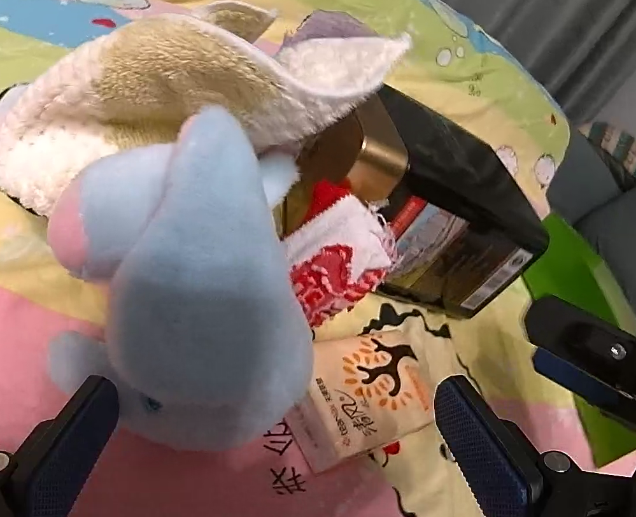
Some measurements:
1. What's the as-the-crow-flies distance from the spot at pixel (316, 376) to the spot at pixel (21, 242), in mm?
roughly 143 mm
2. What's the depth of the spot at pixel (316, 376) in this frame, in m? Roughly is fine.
I'd say 0.15 m.
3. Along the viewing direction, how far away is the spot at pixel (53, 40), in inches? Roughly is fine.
Somewhere near 9 in.
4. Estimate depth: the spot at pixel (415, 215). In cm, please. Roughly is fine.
19 cm from the camera.
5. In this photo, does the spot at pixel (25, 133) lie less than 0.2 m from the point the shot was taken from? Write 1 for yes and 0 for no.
1
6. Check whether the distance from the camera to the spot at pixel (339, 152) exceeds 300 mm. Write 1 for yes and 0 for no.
0
